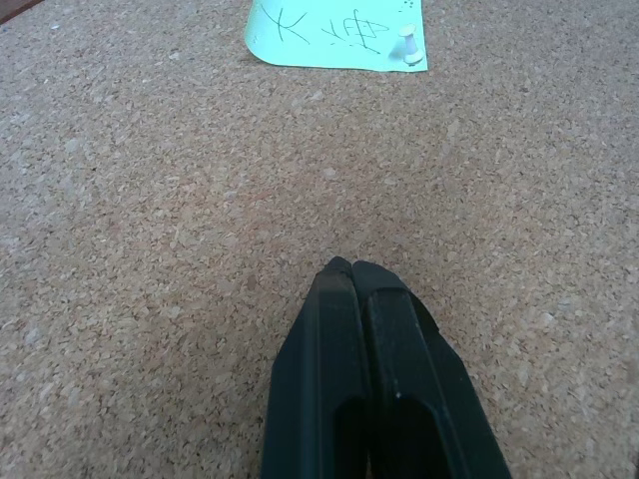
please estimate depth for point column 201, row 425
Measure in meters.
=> Point column 201, row 425 sits about 0.087 m away.
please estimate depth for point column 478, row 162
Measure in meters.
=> Point column 478, row 162 sits about 0.124 m away.
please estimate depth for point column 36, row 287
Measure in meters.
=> Point column 36, row 287 sits about 0.104 m away.
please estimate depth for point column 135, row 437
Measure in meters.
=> Point column 135, row 437 sits about 0.086 m away.
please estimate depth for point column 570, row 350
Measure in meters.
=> Point column 570, row 350 sits about 0.095 m away.
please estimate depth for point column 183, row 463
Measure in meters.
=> Point column 183, row 463 sits about 0.084 m away.
